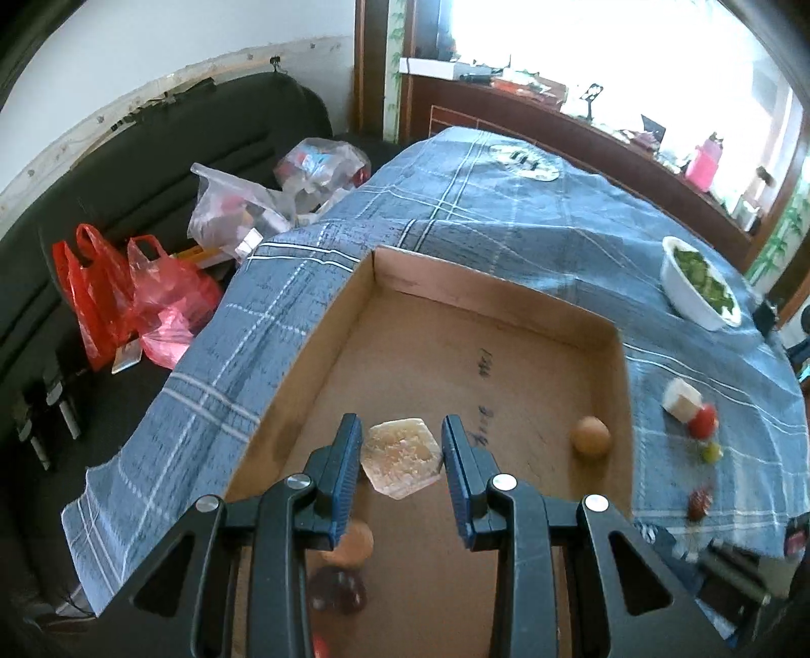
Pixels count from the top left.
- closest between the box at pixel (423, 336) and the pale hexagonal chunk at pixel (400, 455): pale hexagonal chunk
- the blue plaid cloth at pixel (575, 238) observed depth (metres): 0.29
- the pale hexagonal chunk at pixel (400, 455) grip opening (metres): 0.03
